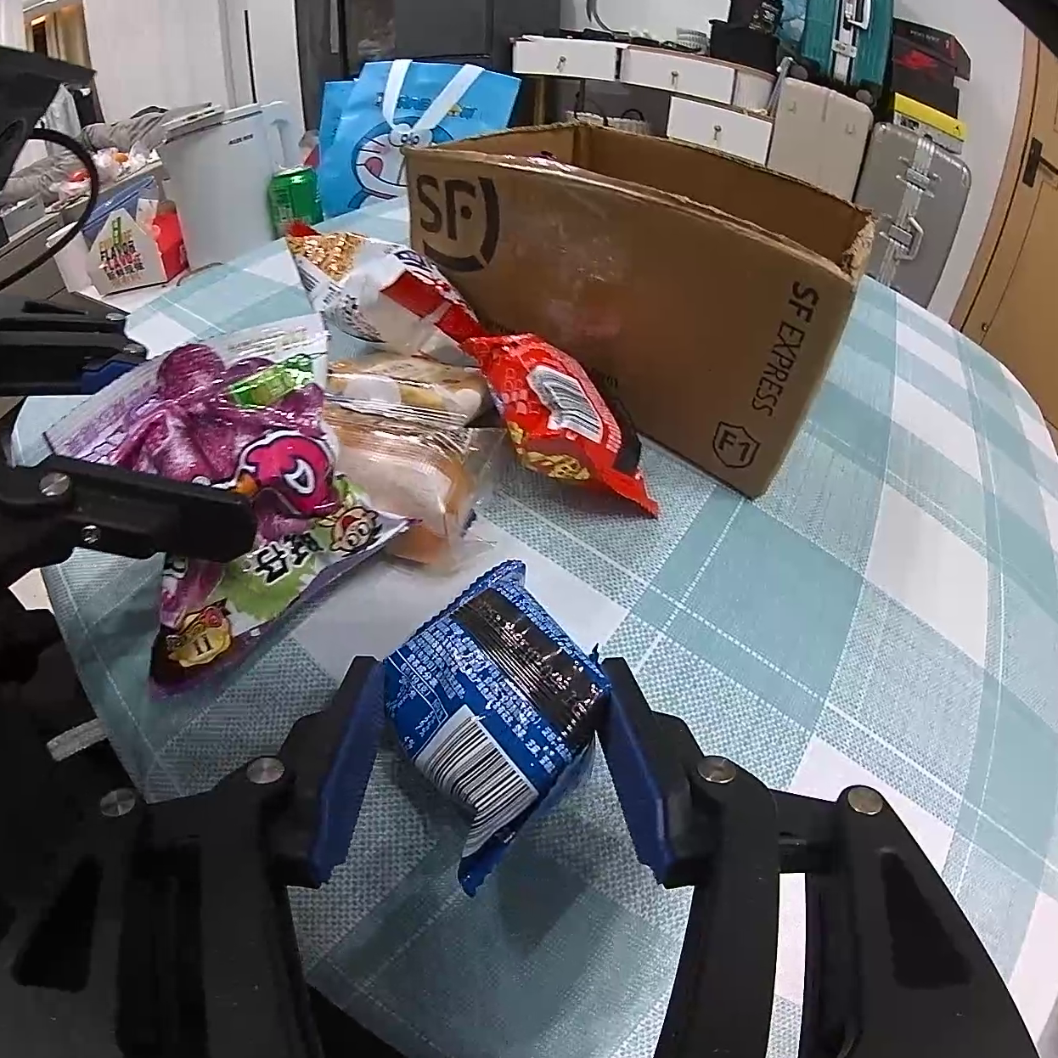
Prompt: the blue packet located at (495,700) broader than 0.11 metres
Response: no

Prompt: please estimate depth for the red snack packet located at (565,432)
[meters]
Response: 0.168 metres

